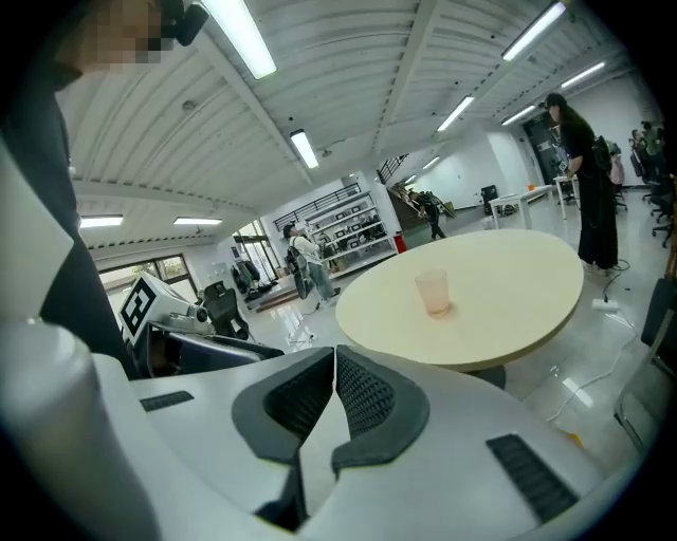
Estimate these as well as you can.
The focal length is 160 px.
Tell me if the spot at column 219, row 186 is nearer to the camera than 400cm.
Answer: Yes
which of the spot at column 406, row 308 and the cup located at column 433, row 292 does the camera see from farther away
Answer: spot at column 406, row 308
Could you work out the distance between the spot at column 217, row 173 and the spot at column 264, row 339, in centimetres? Roughly is fine. Digits only.
Answer: 302
the spot at column 217, row 173 further from lens than the spot at column 253, row 184
Answer: No
